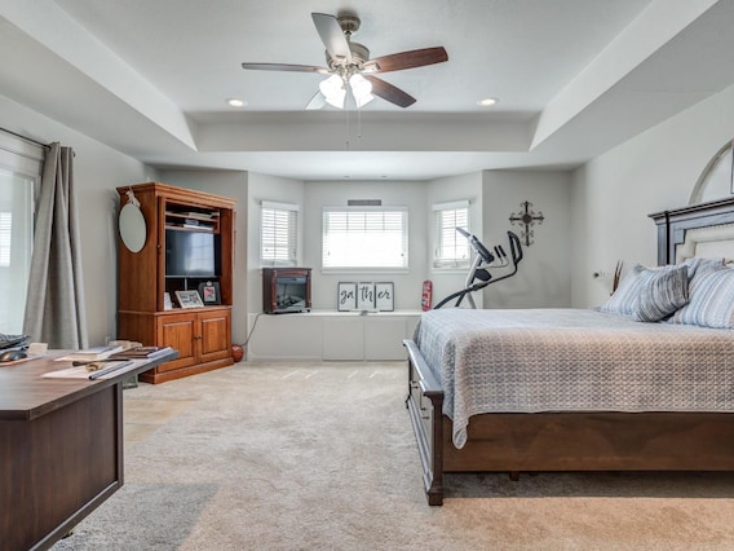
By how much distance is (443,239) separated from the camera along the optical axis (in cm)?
595

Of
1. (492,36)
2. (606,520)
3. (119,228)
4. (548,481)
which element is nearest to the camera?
(606,520)

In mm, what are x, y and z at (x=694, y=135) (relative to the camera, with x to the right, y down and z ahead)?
(2462, -1054, 3280)

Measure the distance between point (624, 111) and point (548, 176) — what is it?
79.6 inches

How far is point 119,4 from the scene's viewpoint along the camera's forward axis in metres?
2.54

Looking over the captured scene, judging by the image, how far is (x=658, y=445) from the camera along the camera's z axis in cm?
210

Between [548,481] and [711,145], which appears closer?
[548,481]

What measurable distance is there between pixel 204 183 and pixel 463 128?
3.20 meters

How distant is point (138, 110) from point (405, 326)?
11.8 ft

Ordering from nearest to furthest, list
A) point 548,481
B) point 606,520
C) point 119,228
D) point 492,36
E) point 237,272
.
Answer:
point 606,520 < point 548,481 < point 492,36 < point 119,228 < point 237,272

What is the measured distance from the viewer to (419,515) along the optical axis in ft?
6.49

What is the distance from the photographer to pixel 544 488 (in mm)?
2227

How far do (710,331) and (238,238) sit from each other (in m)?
4.75

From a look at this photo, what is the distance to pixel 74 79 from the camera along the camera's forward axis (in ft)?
9.62

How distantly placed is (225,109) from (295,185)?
1.93 metres

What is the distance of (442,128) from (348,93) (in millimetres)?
1152

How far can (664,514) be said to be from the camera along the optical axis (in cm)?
196

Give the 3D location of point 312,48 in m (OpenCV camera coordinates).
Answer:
(-0.38, -1.56, 3.04)

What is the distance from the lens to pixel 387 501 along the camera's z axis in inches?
83.0

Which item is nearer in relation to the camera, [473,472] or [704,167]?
[473,472]

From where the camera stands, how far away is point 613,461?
6.94 ft

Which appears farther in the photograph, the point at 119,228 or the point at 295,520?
the point at 119,228

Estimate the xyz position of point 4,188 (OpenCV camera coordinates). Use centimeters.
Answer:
(-272, -66, 336)
